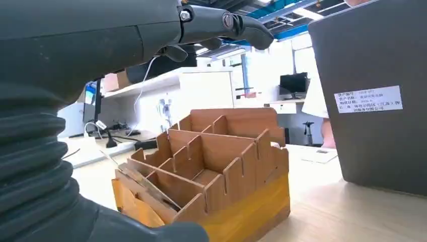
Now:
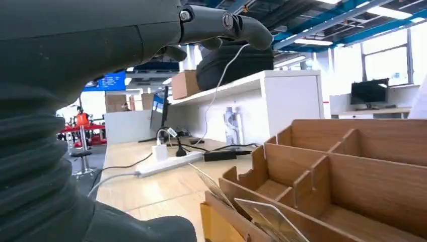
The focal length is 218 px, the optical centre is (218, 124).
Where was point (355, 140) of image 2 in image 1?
[224, 123]
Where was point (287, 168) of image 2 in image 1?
[181, 147]
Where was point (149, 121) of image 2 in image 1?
[82, 114]
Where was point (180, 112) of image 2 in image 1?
[117, 104]
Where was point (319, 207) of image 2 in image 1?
[194, 171]
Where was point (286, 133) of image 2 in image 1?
[186, 121]
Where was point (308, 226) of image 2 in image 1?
[171, 180]
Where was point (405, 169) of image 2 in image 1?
[232, 139]
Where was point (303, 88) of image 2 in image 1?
[218, 83]
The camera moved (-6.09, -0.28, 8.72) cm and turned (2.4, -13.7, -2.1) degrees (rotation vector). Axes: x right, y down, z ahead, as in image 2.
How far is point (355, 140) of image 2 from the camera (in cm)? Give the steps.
Match in image 1: (224, 123)
Lens distortion: small
Without the rotation = (224, 123) rotated by (-2.4, 13.7, 2.1) degrees = (277, 134)
Parallax in x = 277 - 355 = -78 px
Pixels from centre = 277 - 218 = 59 px
Depth = (focal length × move right - pixels from centre × move ahead) / parallax = (218 × (-6.09) - 59 × 8.72) / (-78) = (-1327.62 - 514.48) / (-78) = -1842.1 / (-78) = 23.6 cm
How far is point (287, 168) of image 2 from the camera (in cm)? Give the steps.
Match in image 1: (181, 147)
Lens distortion: small
Without the rotation = (181, 147) rotated by (-2.4, 13.7, 2.1) degrees = (232, 156)
Parallax in x = 232 - 287 = -55 px
Pixels from centre = 232 - 218 = 14 px
Depth = (focal length × move right - pixels from centre × move ahead) / parallax = (218 × (-6.09) - 14 × 8.72) / (-55) = (-1327.62 - 122.08) / (-55) = -1449.7 / (-55) = 26.4 cm
